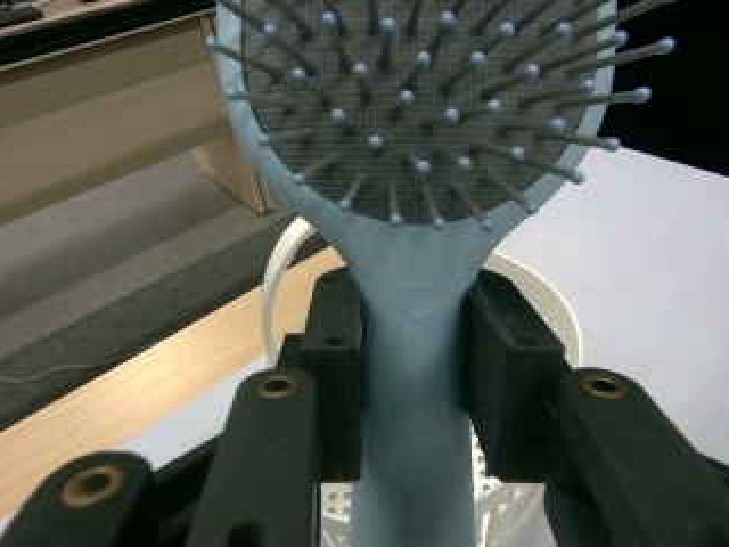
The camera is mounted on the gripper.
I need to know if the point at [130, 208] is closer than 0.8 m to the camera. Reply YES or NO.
NO
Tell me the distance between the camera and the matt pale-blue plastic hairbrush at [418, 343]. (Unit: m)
0.091 m
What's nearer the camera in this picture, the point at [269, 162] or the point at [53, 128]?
The point at [269, 162]
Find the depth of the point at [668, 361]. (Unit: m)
0.323 m
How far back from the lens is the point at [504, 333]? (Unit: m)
0.079 m
